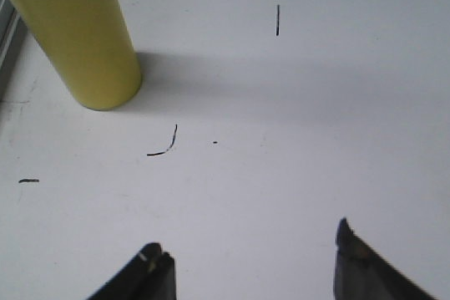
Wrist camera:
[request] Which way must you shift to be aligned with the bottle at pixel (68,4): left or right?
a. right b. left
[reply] b. left
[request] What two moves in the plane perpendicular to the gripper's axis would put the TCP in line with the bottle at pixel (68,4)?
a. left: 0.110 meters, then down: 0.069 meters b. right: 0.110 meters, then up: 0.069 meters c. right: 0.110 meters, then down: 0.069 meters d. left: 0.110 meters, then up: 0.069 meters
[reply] d. left: 0.110 meters, then up: 0.069 meters
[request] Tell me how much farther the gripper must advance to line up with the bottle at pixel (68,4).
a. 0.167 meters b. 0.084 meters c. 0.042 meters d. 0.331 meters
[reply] a. 0.167 meters
